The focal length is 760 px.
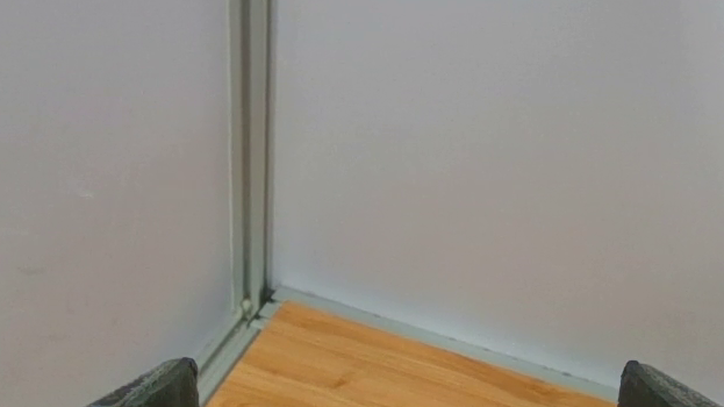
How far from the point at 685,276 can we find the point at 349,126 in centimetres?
32.8

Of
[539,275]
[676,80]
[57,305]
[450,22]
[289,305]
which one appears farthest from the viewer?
[289,305]

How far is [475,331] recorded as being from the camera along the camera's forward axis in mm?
750

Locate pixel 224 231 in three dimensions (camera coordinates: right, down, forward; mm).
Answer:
(-133, 30, 755)

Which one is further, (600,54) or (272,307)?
(272,307)

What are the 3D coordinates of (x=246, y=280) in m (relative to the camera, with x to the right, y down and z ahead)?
(-0.120, 0.083, 0.803)

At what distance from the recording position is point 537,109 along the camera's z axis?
62.8 cm

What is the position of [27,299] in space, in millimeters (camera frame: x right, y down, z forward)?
(-215, 63, 495)

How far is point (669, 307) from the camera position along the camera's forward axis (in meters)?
0.660

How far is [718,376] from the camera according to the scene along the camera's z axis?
67.1 cm

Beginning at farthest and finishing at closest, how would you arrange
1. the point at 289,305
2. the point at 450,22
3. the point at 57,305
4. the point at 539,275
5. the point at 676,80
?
the point at 289,305, the point at 539,275, the point at 450,22, the point at 676,80, the point at 57,305

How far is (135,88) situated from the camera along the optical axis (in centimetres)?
56.0

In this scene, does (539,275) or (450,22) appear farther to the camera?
(539,275)

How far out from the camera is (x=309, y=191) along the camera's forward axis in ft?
2.457

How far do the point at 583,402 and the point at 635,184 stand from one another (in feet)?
0.706

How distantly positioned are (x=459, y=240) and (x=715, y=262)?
22.7 centimetres

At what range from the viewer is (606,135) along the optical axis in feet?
2.020

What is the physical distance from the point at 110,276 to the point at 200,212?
0.132 metres

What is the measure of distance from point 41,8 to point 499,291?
454 mm

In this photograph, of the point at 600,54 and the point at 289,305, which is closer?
the point at 600,54

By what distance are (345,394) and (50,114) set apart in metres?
0.344

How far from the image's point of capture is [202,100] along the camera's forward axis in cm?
65.4

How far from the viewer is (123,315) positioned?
23.91 inches
